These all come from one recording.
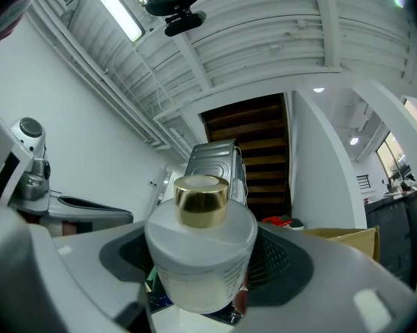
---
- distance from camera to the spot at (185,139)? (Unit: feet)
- 7.1 feet.
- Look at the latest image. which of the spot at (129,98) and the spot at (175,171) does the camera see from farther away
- The spot at (175,171).
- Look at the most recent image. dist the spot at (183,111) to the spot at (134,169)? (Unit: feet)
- 4.6 feet.
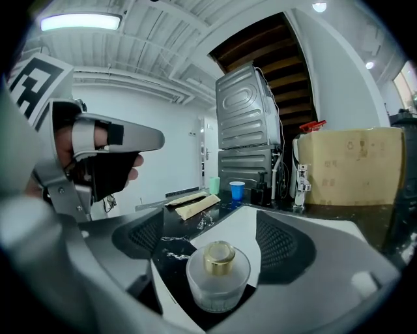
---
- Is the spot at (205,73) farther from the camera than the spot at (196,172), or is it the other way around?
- The spot at (196,172).
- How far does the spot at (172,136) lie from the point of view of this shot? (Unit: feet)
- 6.8 feet.
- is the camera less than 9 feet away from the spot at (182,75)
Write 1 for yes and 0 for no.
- 1
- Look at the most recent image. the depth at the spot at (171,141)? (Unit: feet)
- 6.8 feet.
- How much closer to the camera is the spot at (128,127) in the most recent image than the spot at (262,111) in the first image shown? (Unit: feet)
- 4.4 feet.
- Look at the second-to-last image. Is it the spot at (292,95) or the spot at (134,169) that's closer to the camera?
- The spot at (292,95).
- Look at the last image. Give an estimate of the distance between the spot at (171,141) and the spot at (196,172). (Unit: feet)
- 3.1 feet.
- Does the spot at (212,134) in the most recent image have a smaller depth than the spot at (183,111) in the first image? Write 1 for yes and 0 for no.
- 0
